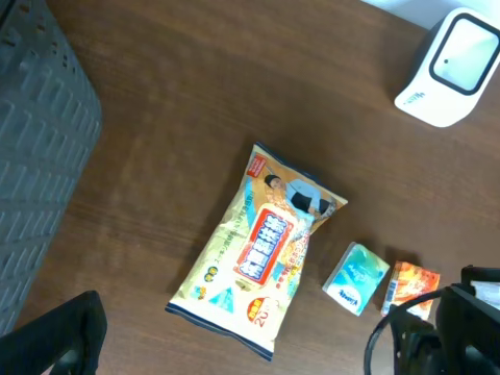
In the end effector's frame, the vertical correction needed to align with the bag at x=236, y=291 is 21 cm down.
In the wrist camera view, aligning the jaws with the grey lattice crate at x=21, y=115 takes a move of 17 cm left and 2 cm up.
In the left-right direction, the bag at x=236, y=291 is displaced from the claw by 4 cm left.
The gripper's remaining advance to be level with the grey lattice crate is 16 cm.
